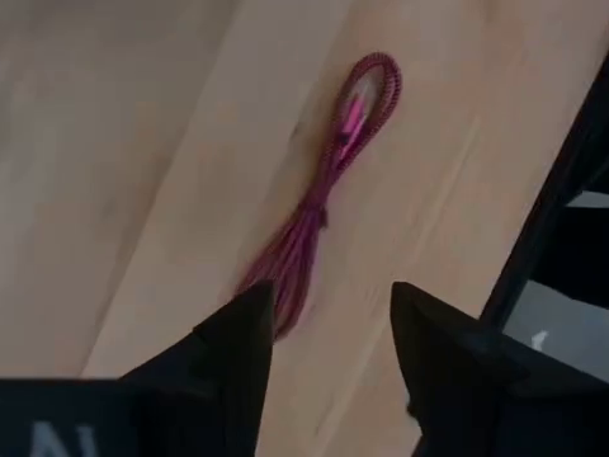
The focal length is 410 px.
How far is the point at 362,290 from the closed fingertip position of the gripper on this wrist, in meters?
0.128

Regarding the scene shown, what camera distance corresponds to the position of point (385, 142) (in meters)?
0.222

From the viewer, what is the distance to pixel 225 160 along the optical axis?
200 mm

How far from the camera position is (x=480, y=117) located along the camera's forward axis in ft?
0.771

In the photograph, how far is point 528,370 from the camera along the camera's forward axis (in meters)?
0.063

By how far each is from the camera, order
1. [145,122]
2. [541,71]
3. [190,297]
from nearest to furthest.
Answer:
1. [145,122]
2. [190,297]
3. [541,71]

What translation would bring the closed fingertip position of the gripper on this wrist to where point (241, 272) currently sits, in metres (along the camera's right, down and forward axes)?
(-0.042, 0.003, 0.103)

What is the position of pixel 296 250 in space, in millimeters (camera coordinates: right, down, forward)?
(-4, 12, 216)

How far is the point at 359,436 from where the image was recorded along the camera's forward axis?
0.253 meters

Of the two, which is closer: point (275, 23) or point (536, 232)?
point (275, 23)

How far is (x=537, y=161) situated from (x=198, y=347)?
251 mm

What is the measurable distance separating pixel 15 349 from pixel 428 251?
8.60 inches

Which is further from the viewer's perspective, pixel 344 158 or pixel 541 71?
pixel 541 71

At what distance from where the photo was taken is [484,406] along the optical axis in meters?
0.065

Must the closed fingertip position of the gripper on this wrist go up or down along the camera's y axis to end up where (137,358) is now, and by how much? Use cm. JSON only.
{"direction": "down", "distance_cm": 4.6}

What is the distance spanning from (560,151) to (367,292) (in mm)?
150

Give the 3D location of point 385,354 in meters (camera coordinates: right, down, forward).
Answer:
(0.048, 0.076, 0.247)

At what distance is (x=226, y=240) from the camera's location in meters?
0.207

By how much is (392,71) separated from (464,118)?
0.052 meters

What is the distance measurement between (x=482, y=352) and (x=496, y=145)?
8.03 inches

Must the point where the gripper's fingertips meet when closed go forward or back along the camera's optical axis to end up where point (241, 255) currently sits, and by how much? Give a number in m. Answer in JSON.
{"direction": "forward", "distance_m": 0.101}

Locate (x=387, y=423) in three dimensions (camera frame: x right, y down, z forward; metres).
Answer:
(0.052, 0.123, 0.257)

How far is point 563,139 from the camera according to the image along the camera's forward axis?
25.3 cm

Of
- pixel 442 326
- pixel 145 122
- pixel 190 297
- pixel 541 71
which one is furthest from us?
pixel 541 71

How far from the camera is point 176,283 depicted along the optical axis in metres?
0.204

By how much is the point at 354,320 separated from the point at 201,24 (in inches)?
6.76
